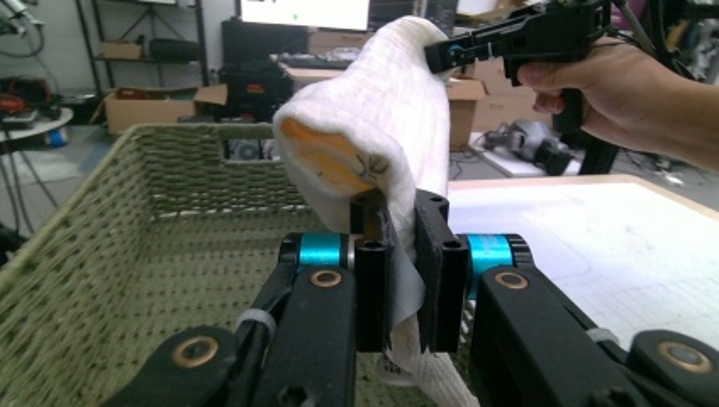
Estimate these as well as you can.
Looking through the camera, the spot at (194,24) is about 282cm away.
Measured point to point, the spot at (260,224) and the spot at (694,309) are 49cm apart.
The spot at (565,241) sits 49cm from the camera.
Comparing how far the spot at (260,224) and the spot at (17,65) are from the camera, the nearer is the spot at (260,224).
